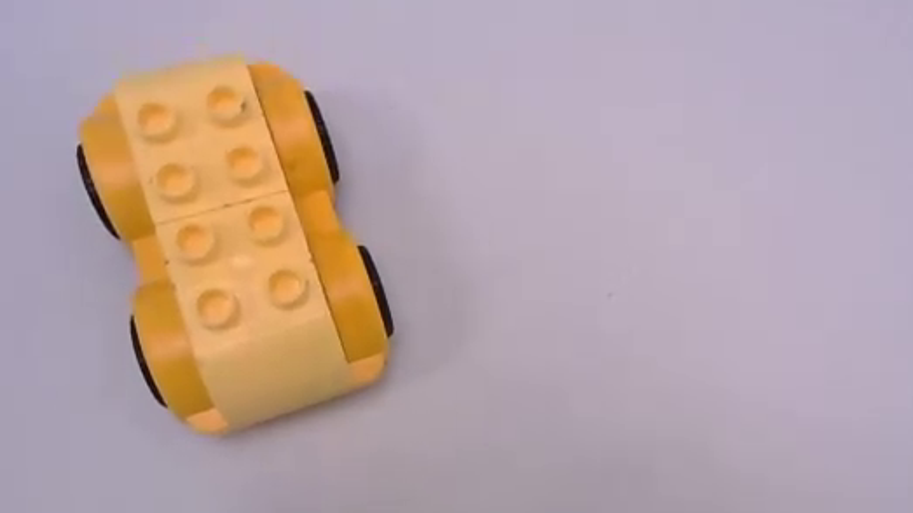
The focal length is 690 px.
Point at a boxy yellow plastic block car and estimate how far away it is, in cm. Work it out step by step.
Position in the image: (262, 320)
Edge pixels: (175, 69), (288, 410)
Span in pixels = √((288 − 175)² + (410 − 69)²) = 359 px
Actual span ≈ 8.8 cm
Depth = focal length × actual span ÷ span in pixels = 690 × 8.8 ÷ 359 = 16.9 cm
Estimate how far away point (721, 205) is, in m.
0.232
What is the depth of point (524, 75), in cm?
22.7
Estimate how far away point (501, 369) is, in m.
0.205
